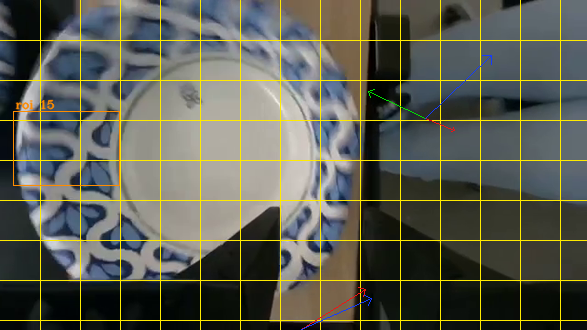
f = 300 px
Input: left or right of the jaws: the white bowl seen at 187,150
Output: left
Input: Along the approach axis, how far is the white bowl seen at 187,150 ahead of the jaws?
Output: approximately 10.0 cm
